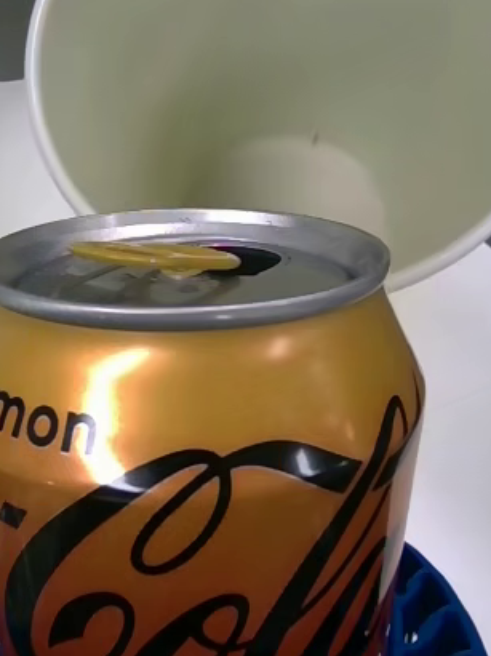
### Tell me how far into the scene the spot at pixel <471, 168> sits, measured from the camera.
Roughly 29.4 cm

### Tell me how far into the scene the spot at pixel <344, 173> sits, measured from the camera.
Roughly 44.9 cm

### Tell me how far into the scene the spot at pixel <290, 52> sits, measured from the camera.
Roughly 37.6 cm

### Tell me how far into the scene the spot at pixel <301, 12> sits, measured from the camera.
Roughly 34.6 cm

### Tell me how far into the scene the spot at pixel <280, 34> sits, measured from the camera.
Roughly 36.3 cm

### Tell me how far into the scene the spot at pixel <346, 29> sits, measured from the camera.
Roughly 34.8 cm

